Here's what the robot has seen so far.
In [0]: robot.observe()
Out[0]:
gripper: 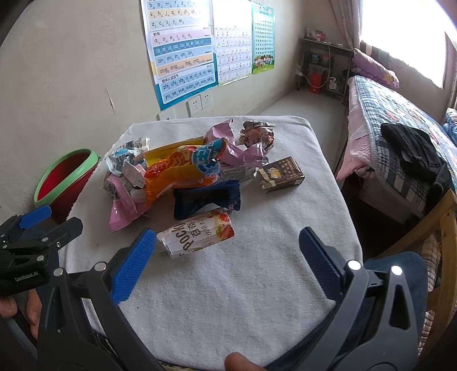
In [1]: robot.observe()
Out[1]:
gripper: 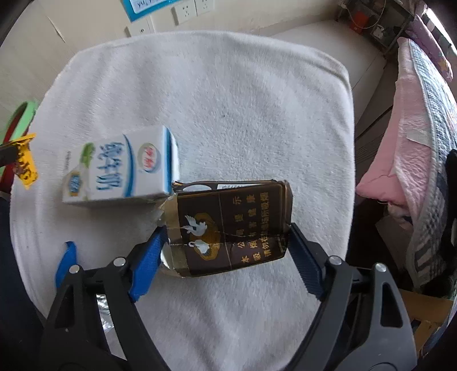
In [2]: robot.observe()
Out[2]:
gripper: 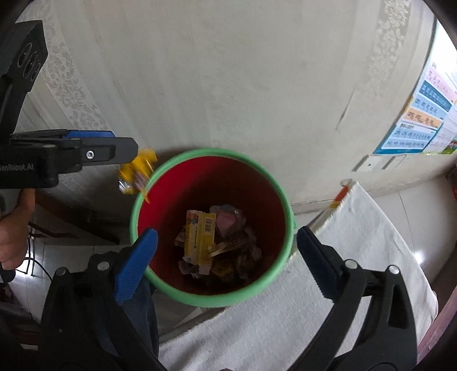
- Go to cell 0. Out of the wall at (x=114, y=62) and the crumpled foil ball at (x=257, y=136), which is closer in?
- The nearer one is the crumpled foil ball.
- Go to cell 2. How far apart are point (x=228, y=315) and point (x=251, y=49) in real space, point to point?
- That's roughly 346 mm.
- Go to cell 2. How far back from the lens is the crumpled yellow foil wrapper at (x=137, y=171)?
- That's 185 mm.
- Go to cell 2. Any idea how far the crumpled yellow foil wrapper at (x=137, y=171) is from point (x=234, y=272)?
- It's about 274 mm.
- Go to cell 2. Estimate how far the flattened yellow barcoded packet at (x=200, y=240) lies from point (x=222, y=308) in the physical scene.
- Around 167 mm, point to point.
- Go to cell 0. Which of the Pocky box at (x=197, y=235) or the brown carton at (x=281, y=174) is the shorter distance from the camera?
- The Pocky box is the nearer one.
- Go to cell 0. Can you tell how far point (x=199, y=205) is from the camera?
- It's roughly 236 mm from the lens.
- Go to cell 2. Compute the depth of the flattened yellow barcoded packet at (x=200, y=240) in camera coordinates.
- I'd estimate 345 mm.
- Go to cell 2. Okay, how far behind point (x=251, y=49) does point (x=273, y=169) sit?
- Just about 246 mm.
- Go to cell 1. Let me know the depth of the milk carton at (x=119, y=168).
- Somewhere near 108 mm.
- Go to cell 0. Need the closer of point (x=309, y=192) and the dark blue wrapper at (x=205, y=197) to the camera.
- That's the dark blue wrapper at (x=205, y=197).
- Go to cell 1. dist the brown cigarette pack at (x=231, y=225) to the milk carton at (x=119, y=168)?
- Straight line: 86 mm.
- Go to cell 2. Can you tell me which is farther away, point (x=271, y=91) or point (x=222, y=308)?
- Point (x=271, y=91).
